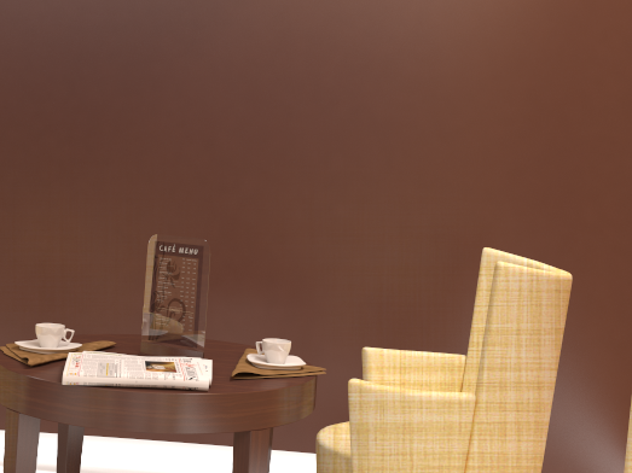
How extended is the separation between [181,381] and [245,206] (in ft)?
6.17

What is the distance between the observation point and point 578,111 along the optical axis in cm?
427

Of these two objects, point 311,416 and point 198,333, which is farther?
point 311,416

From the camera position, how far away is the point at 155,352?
2.97 m

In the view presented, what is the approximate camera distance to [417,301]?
4341 millimetres

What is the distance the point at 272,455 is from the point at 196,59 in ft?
5.44

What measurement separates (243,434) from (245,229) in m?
1.81

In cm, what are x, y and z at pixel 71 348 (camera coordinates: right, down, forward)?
(-65, 30, 287)

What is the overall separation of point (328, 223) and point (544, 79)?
1032 mm

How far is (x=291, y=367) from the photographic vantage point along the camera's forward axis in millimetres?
2862

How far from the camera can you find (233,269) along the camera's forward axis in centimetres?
435

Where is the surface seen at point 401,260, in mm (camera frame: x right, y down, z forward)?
(341, 92, 4334)

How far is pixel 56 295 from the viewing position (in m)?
4.34

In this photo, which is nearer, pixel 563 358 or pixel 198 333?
pixel 198 333

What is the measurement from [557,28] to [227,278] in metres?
1.65

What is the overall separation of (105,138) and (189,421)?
2068 millimetres

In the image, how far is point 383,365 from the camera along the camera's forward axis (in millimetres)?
3415

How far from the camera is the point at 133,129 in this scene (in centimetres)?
432

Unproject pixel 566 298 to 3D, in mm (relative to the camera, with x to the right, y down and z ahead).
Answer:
(668, 164, 2941)

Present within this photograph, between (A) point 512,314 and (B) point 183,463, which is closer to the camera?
(A) point 512,314

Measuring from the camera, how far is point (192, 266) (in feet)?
9.57
